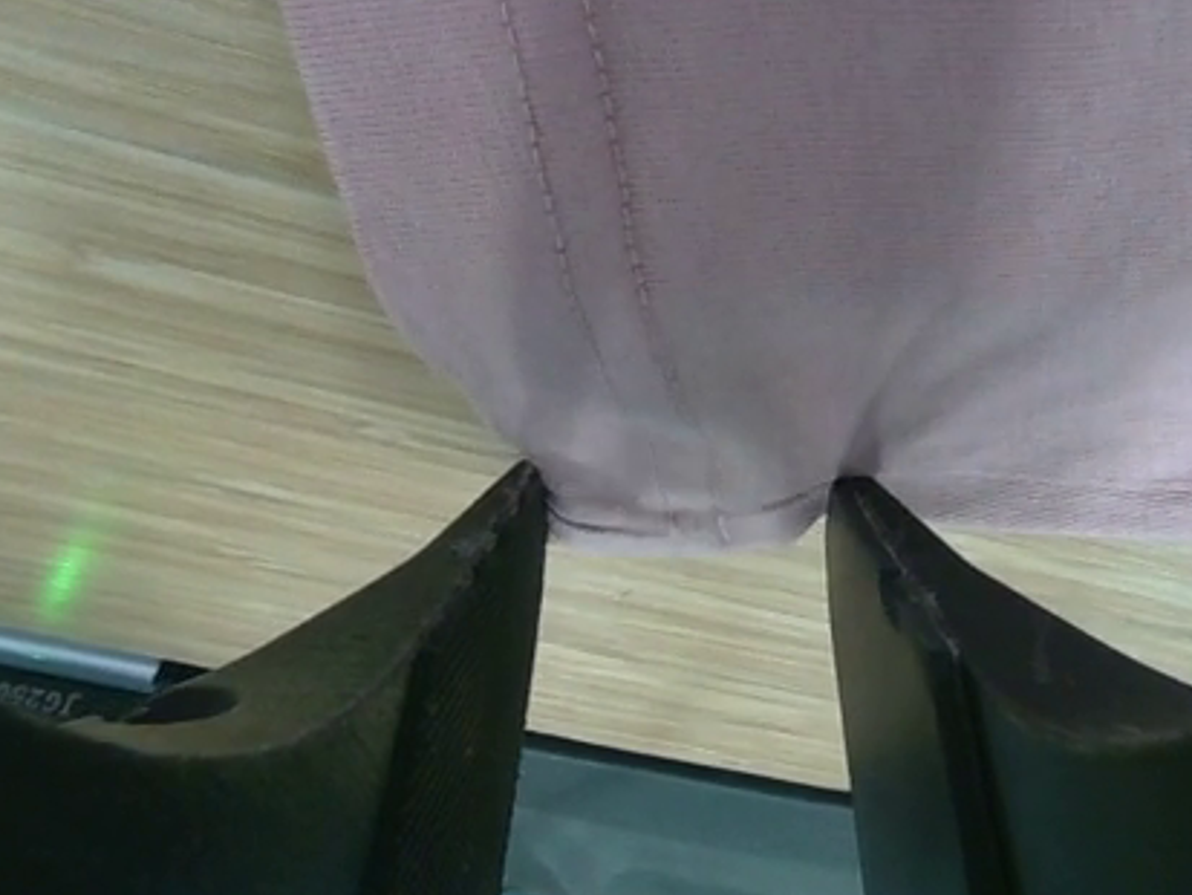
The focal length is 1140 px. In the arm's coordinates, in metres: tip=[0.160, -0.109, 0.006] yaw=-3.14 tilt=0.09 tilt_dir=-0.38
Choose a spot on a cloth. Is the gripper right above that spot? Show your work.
Cloth: at (1040, 90)
Spot straight below the gripper: (693, 494)
Error right in the image ~ 0.030 m
Error up in the image ~ 0.067 m
Image right, in the arm's axes = (cos(yaw), sin(yaw)) = (cos(-3.14), sin(-3.14)) = (-1.000, -0.002)
Image up, in the arm's axes = (-sin(yaw), cos(yaw)) = (0.002, -1.000)
Move = error right * image right + error up * image up = 0.030 * (-1.000, -0.002) + 0.067 * (0.002, -1.000) = (-0.030, -0.067) m
New position = tip + move = (0.160, -0.109) + (-0.030, -0.067) = (0.130, -0.176) m
Distance to move = sqrt((-0.030)**2 + (-0.067)**2) = 0.073 m
Lined up (within 0.02 m)? 0.073 >= 0.02, so no
